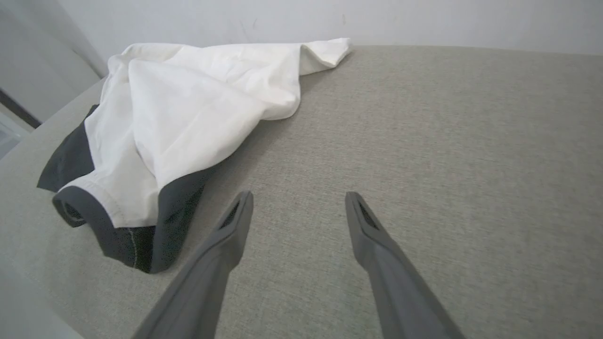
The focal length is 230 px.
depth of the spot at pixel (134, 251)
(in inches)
7.0 in.
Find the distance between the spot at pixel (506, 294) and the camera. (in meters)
0.134 m.
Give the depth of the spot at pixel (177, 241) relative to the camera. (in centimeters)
18.7 cm.
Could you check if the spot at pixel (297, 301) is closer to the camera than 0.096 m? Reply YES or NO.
NO.
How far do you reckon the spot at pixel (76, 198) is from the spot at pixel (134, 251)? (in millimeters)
58 mm.
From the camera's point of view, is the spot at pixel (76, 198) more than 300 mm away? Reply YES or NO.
NO.
